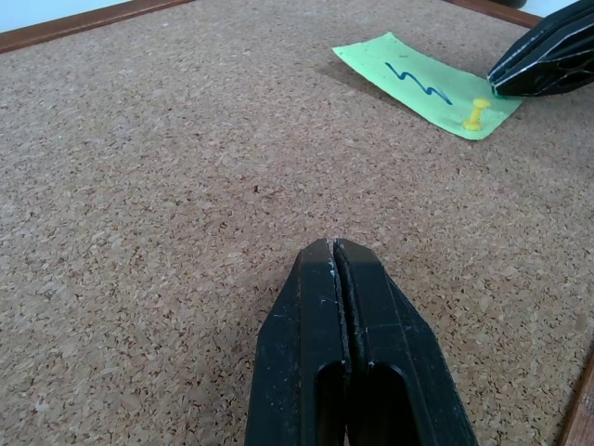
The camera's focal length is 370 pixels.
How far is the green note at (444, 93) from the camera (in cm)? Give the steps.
Actual span ≈ 8.4 cm
Opposite edges: (346, 45), (501, 122)
Span in pixels = √((501 − 346)² + (122 − 45)²) = 173 px
Distance from the camera = focal length × actual span / span in pixels = 370 × 8.4 / 173 = 18.0 cm
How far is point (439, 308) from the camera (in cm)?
10.2
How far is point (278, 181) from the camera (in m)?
0.130
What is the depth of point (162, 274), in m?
0.104
